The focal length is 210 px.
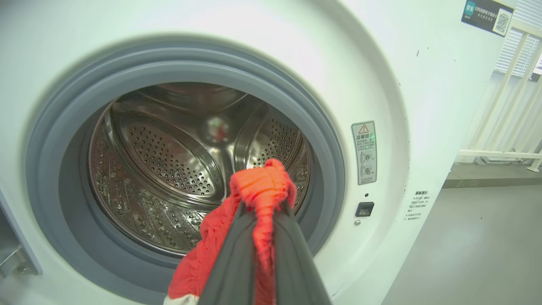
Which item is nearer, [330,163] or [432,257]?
[330,163]

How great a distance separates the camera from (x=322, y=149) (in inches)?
8.36

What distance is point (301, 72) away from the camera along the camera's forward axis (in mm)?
177

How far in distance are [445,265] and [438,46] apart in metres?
0.910

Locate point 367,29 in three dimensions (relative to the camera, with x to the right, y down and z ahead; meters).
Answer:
(0.076, -0.097, 0.161)

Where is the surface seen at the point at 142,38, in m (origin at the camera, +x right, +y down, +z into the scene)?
(-0.092, -0.079, 0.142)

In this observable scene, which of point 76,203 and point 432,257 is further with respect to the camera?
point 432,257

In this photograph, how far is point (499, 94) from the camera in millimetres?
1216

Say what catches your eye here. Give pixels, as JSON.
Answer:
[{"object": "steel drum", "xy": [169, 161]}]

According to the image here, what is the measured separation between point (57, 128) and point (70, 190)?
72 millimetres

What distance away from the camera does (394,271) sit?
12.28 inches

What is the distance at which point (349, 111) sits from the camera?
20.3cm

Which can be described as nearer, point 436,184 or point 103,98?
point 103,98

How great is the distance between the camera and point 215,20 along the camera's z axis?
0.481 feet

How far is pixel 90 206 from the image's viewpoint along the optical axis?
22.7 cm

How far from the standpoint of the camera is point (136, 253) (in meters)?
0.284

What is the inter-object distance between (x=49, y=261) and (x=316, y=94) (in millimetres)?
316

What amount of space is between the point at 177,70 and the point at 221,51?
37mm
